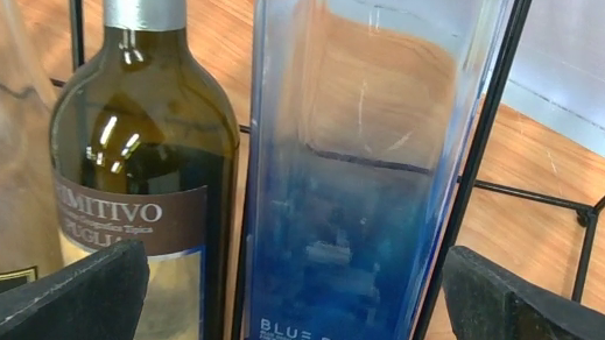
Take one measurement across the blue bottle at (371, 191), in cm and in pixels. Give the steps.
Physical size ≈ 6.2 cm
Endpoints: (251, 162), (450, 211)
Size in pixels = √((450 − 251)² + (211 − 162)²) = 205 px
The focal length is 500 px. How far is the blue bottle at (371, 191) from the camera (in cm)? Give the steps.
Distance = focal length × physical size ÷ size in pixels = 500 × 6.2 ÷ 205 = 15.1 cm
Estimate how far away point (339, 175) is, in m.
0.14
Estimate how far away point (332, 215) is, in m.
0.15
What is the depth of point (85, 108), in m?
0.18
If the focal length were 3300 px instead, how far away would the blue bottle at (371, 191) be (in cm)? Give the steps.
Distance = focal length × physical size ÷ size in pixels = 3300 × 6.2 ÷ 205 = 99.8 cm
